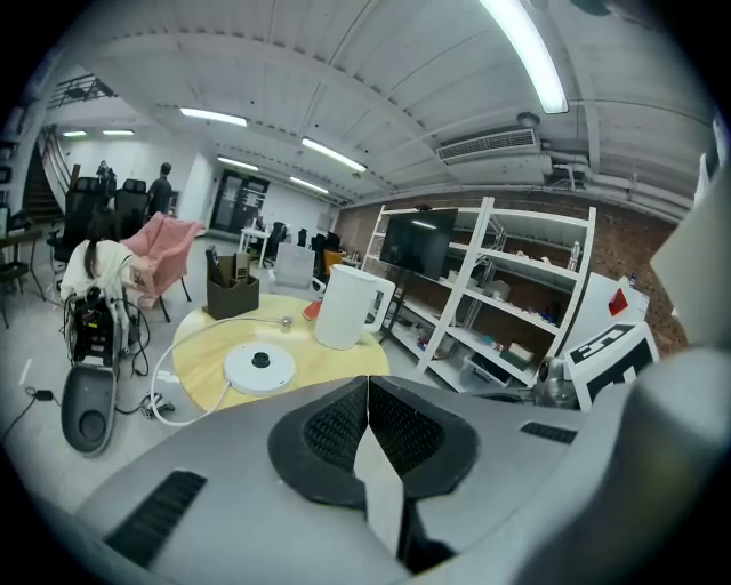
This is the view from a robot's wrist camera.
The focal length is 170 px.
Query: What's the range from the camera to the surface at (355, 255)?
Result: 14.8 feet.
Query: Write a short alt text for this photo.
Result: A wrist camera's fisheye view of a bright workshop-style office with a round wooden table and white shelves.
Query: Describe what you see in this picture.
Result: A gripper faces a round light-wood table with a white kettle, its base and a dark organizer box, while a pink chair, people, office chairs and tall white shelves fill the room behind.
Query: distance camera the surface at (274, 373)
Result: 1.0 feet.
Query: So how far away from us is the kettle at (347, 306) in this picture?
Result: 1.5 feet.
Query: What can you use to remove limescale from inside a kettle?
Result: Vinegar or citric acid
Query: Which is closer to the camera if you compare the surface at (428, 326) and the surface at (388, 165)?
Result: The surface at (428, 326).
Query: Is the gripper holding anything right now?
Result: No object is clearly held in the gripper, whose dark jaws are in front of the table.
